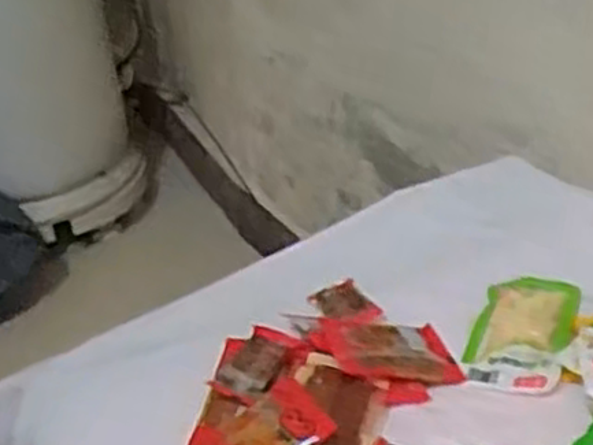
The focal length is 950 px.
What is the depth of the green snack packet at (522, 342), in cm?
79.8
